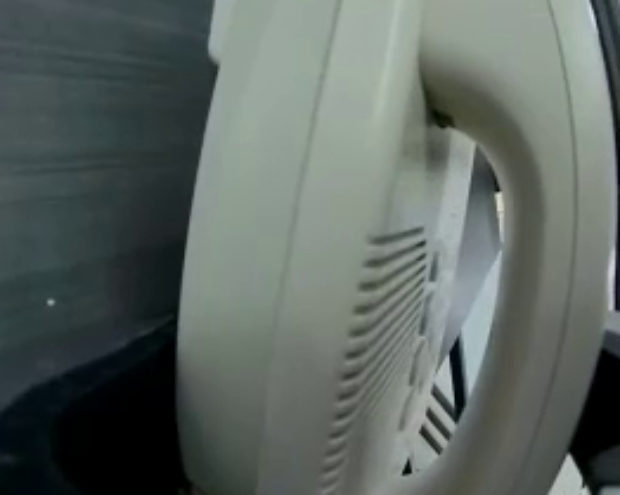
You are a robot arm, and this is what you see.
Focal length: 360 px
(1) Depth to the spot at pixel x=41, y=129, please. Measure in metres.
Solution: 0.07 metres
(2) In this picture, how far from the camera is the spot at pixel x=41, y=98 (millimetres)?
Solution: 72 millimetres
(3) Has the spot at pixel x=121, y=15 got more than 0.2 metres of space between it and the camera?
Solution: no
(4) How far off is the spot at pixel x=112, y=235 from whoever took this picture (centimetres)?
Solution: 9 centimetres
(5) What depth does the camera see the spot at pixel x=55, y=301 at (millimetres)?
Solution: 81 millimetres
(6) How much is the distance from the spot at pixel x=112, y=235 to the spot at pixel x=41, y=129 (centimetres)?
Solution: 3 centimetres
